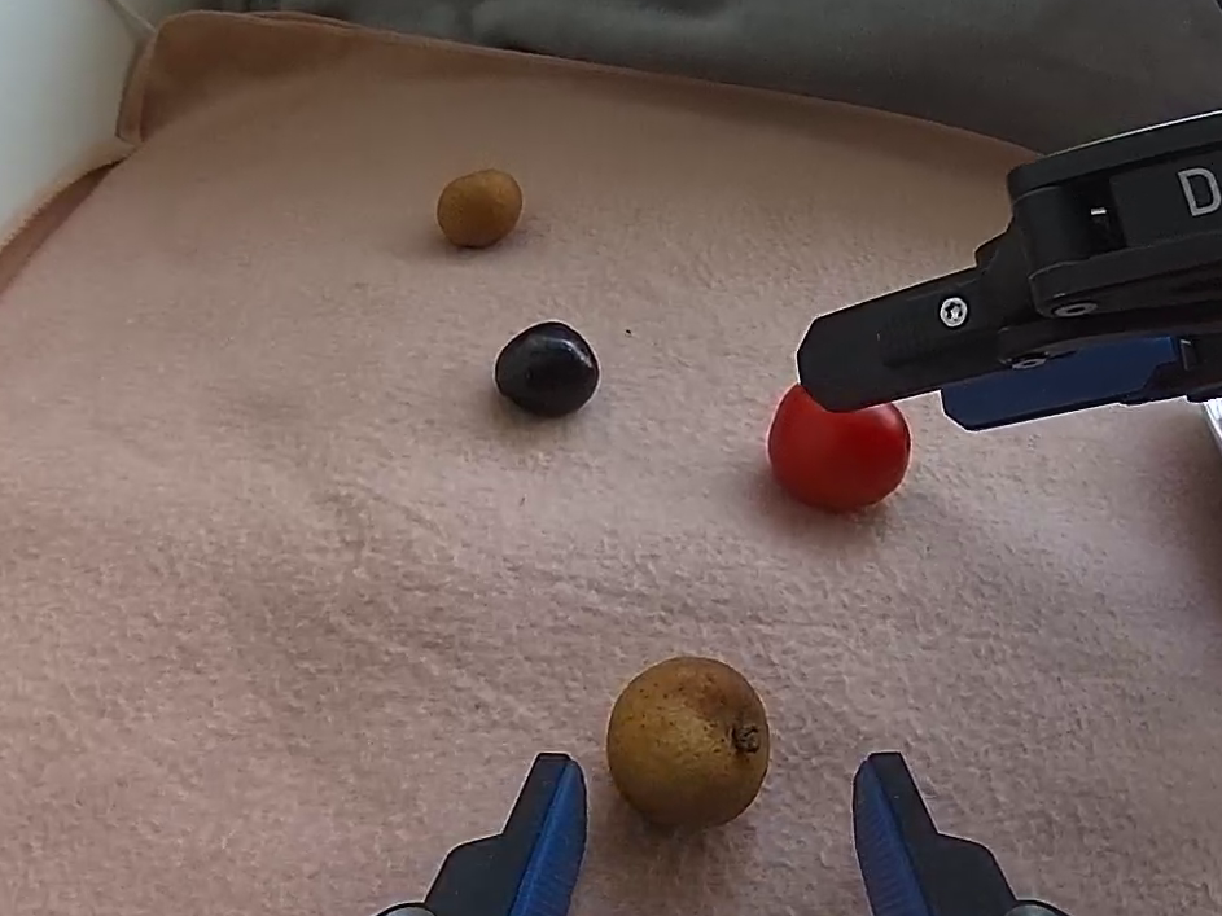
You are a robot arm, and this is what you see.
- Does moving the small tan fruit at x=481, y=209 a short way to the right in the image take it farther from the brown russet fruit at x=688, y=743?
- No.
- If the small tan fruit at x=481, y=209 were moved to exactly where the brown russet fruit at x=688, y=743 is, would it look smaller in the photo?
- No.
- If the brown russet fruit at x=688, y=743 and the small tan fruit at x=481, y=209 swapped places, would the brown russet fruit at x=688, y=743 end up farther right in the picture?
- No.
